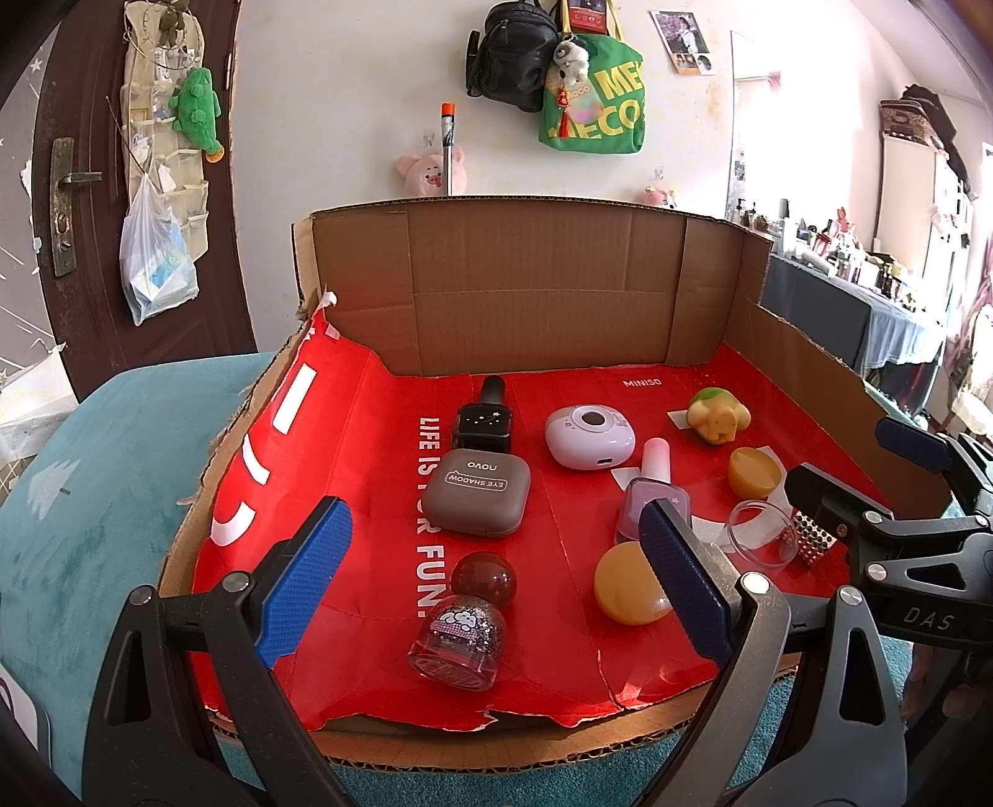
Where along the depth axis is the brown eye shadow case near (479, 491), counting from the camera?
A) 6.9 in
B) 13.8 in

A

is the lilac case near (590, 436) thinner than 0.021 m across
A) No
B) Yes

A

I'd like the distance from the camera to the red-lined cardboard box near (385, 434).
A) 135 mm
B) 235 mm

B

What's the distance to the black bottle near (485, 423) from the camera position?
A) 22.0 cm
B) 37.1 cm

A

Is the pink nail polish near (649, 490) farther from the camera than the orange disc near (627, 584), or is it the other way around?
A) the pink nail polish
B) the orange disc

A

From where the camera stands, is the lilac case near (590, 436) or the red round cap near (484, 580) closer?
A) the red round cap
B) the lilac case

A

